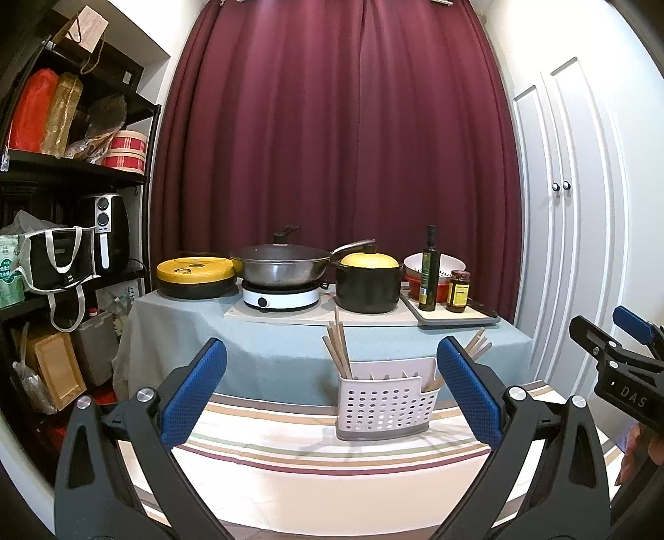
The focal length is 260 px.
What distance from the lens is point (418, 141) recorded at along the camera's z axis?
104.8 centimetres

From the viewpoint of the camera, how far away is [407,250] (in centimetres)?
112.3

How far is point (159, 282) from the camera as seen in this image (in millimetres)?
706

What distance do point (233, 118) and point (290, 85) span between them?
0.32 meters

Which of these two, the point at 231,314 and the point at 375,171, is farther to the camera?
the point at 375,171

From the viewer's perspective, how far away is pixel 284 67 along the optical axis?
3.242 feet

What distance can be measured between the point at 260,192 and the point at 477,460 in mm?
1219

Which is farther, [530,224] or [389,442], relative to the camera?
[530,224]

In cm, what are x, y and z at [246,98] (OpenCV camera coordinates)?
(-41.0, -81.7, 98.1)

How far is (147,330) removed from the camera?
0.63 m

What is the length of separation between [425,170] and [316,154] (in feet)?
1.66

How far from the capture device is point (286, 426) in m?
0.44

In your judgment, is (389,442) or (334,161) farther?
(334,161)

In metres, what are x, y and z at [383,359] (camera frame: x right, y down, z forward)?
(0.132, 0.234, 0.623)

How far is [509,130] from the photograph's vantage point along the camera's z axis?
855 mm

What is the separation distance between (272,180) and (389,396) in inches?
40.37

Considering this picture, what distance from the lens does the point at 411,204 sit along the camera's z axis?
1.10m

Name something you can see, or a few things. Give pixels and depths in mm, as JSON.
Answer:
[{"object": "white caddy", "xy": [385, 405], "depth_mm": 395}, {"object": "desk", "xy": [315, 461], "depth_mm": 350}]
